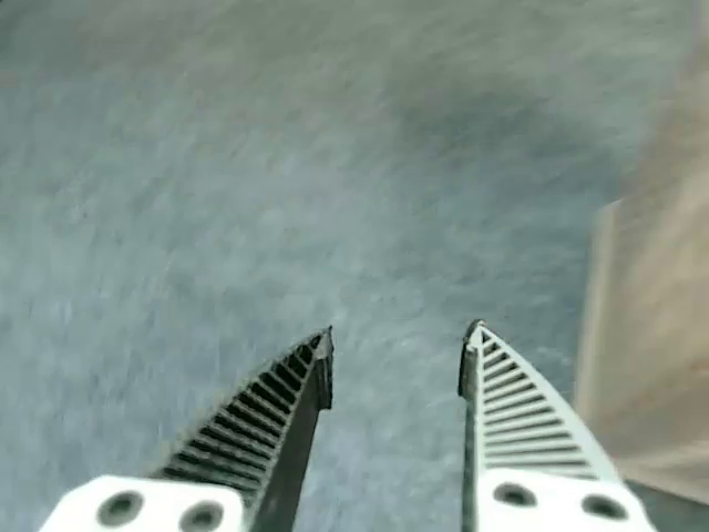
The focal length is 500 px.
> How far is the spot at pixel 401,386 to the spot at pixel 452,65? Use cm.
22.3 centimetres
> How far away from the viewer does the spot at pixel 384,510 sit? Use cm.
22.4 centimetres
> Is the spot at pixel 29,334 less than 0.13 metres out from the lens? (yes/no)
no
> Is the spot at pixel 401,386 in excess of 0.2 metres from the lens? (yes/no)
yes
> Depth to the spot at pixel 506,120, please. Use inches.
12.4 inches
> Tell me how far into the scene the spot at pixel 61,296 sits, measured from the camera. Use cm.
30.9 centimetres
